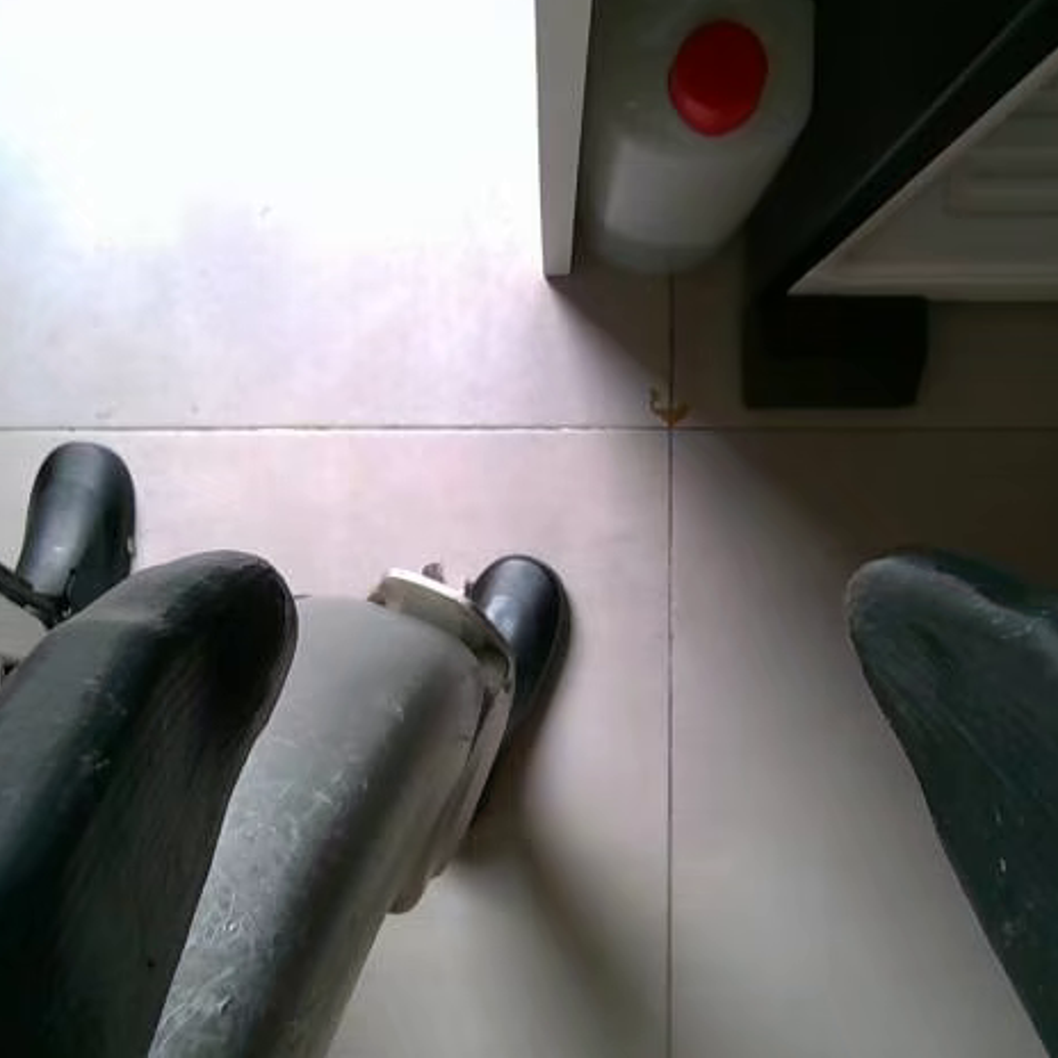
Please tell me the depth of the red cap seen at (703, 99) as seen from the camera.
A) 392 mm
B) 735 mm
A) 392 mm
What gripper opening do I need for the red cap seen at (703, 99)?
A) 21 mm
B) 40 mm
B) 40 mm
